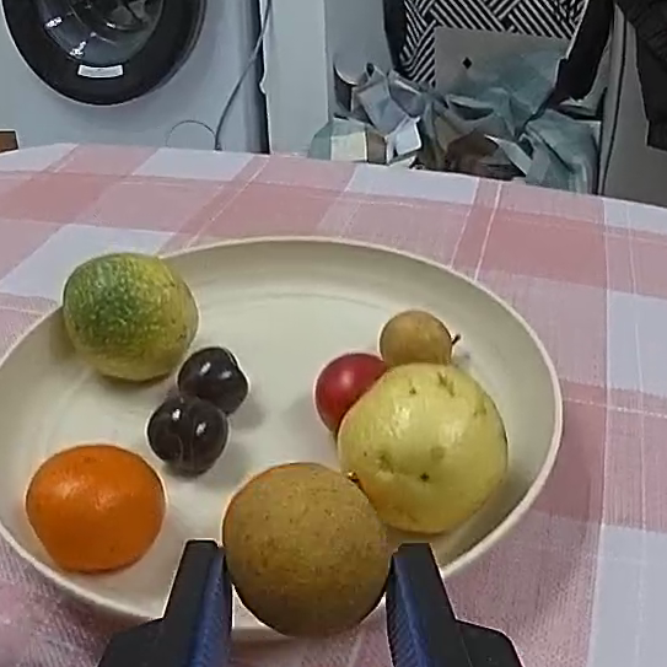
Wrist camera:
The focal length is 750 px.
### Consider two claims. First: the brown round fruit at pixel (305, 547) is farther from the lens than the yellow-green fruit at pixel (425, 447). Second: the yellow-green fruit at pixel (425, 447) is farther from the lens than the brown round fruit at pixel (305, 547). Which one is wrong, the second claim or the first claim?
The first claim

### Shooting from very close at one fixed distance, which of the green melon-like fruit at pixel (127, 317) or the brown round fruit at pixel (305, 547) would need fewer photos stitched together to cover all of it?
The brown round fruit

### If the photo were cut vertically halfway between the small brown fruit at pixel (417, 339) and the green melon-like fruit at pixel (127, 317), would the small brown fruit at pixel (417, 339) be on the left or right piece?
Right

### Rebuilding this photo as paper cutout layers, should the brown round fruit at pixel (305, 547) be placed behind the green melon-like fruit at pixel (127, 317)?
No

### From the camera's view, can you rule out the green melon-like fruit at pixel (127, 317) being to the left of the yellow-green fruit at pixel (425, 447)?
No

### Held up at the same distance, which would hide a larger area of the wall behind it, the brown round fruit at pixel (305, 547) or the green melon-like fruit at pixel (127, 317)?
The green melon-like fruit

